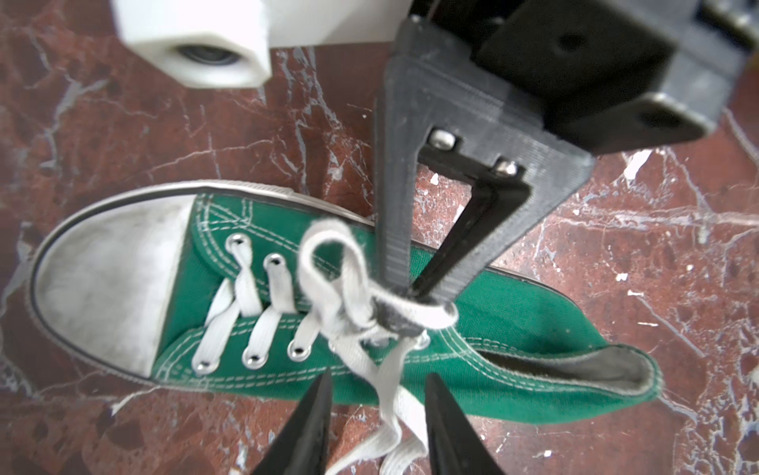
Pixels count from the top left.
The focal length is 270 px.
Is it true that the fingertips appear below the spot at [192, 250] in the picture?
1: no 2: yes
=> 2
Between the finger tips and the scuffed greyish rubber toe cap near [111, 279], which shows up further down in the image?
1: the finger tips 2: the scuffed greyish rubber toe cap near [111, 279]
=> 1
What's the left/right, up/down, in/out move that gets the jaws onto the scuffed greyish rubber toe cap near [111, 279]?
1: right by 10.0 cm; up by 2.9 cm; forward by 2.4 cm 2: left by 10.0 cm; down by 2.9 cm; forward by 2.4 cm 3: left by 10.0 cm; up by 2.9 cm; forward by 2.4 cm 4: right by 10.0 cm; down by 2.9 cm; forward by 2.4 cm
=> 3
